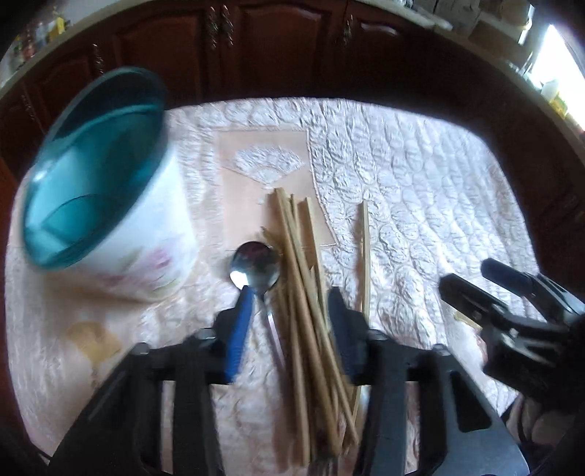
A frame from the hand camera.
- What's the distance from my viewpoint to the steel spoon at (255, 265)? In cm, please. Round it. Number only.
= 17
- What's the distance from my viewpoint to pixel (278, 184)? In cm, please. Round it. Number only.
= 22
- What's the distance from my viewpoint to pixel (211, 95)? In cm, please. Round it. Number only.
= 65
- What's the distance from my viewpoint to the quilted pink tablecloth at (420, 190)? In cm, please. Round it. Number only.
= 25
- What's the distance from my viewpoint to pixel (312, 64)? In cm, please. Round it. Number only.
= 62
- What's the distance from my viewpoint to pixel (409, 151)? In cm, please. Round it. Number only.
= 25
